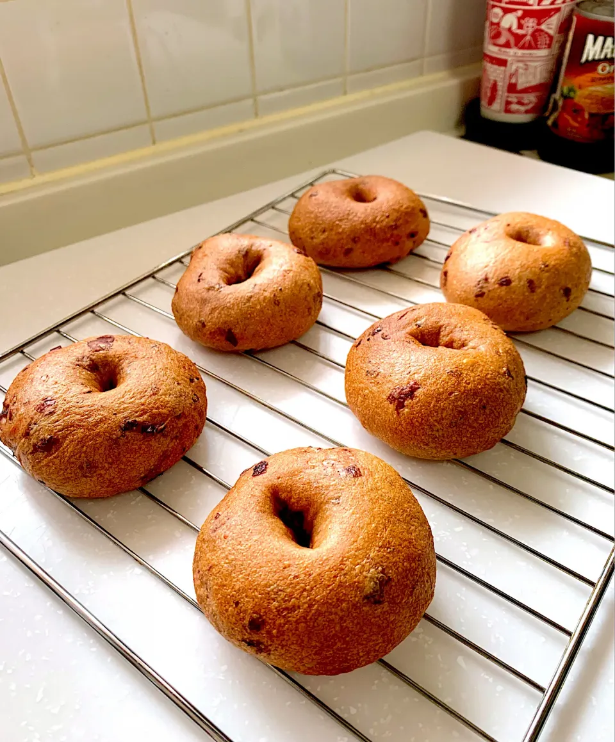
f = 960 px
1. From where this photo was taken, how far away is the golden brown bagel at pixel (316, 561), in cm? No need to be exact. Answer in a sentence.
The range from the camera to the golden brown bagel at pixel (316, 561) is 44 centimeters.
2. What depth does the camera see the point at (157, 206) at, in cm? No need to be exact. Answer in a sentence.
The point at (157, 206) appears at a camera distance of 71 centimeters.
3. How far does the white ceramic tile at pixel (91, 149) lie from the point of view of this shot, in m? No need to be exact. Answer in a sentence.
The distance between the lens and the white ceramic tile at pixel (91, 149) is 0.66 meters.
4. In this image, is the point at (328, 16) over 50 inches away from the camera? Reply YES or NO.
NO
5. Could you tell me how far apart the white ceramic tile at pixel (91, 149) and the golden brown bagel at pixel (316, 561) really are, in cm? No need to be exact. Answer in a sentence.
In the real scene, the white ceramic tile at pixel (91, 149) and the golden brown bagel at pixel (316, 561) are separated by 36 centimeters, point to point.
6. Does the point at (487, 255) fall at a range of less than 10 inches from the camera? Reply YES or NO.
NO
